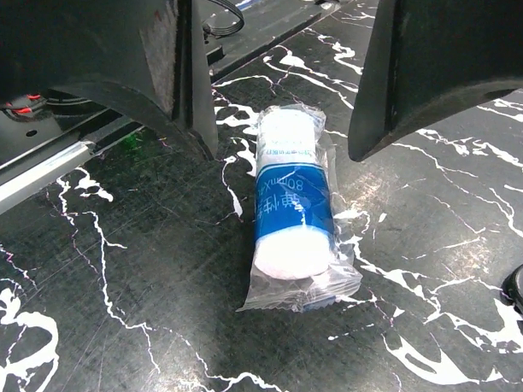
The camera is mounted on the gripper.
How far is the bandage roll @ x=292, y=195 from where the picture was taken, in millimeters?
131
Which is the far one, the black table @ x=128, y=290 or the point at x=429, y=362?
black table @ x=128, y=290
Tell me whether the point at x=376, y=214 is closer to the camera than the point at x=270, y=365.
no
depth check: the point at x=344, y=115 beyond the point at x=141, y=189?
yes
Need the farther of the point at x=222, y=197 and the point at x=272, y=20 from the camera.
point at x=272, y=20
